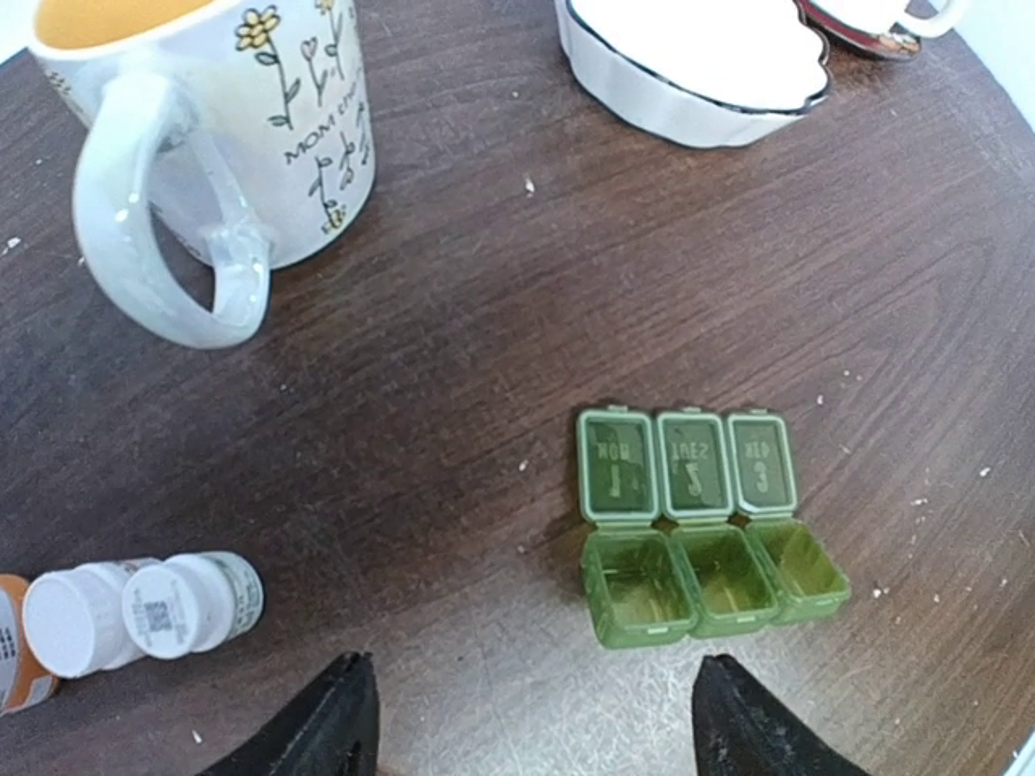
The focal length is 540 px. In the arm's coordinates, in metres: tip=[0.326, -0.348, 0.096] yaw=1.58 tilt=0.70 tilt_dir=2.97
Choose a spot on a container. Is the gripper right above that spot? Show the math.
Container: pixel (637, 582)
Going straight down, the gripper lands at: (499, 624)
Gap right in the image ≈ 0.048 m
Gap up in the image ≈ 0.014 m
Image right, in the arm's axes = (cos(yaw), sin(yaw)) = (cos(1.58), sin(1.58)) = (-0.009, 1.000)
Image up, in the arm's axes = (-sin(yaw), cos(yaw)) = (-1.000, -0.009)
Move = gap right · image right + gap up · image up = 0.048 · (-0.009, 1.000) + 0.014 · (-1.000, -0.009) = (-0.014, 0.048) m
New position = tip + move = (0.326, -0.348) + (-0.014, 0.048) = (0.312, -0.300) m
Length of the move = √((-0.014)² + 0.048²) = 0.050 m
Lined up (within 0.02 m)? 0.050 ≥ 0.02, so no
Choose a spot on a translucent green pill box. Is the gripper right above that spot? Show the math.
Translucent green pill box: pixel (673, 602)
Going straight down, the gripper lands at: (499, 624)
Gap right in the image ≈ 0.054 m
Gap up in the image ≈ 0.009 m
Image right, in the arm's axes = (cos(yaw), sin(yaw)) = (cos(1.58), sin(1.58)) = (-0.009, 1.000)
Image up, in the arm's axes = (-sin(yaw), cos(yaw)) = (-1.000, -0.009)
Move = gap right · image right + gap up · image up = 0.054 · (-0.009, 1.000) + 0.009 · (-1.000, -0.009) = (-0.009, 0.054) m
New position = tip + move = (0.326, -0.348) + (-0.009, 0.054) = (0.317, -0.294) m
Length of the move = √((-0.009)² + 0.054²) = 0.055 m
Lined up (within 0.02 m)? 0.055 ≥ 0.02, so no
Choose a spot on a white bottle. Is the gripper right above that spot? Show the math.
White bottle: pixel (196, 602)
Going straight down, the gripper lands at: (499, 624)
Gap right in the image ≈ -0.084 m
Gap up in the image ≈ 0.007 m
Image right, in the arm's axes = (cos(yaw), sin(yaw)) = (cos(1.58), sin(1.58)) = (-0.009, 1.000)
Image up, in the arm's axes = (-sin(yaw), cos(yaw)) = (-1.000, -0.009)
Move = gap right · image right + gap up · image up = -0.084 · (-0.009, 1.000) + 0.007 · (-1.000, -0.009) = (-0.006, -0.084) m
New position = tip + move = (0.326, -0.348) + (-0.006, -0.084) = (0.320, -0.432) m
Length of the move = √((-0.006)² + (-0.084)²) = 0.084 m
Lined up (within 0.02 m)? 0.084 ≥ 0.02, so no
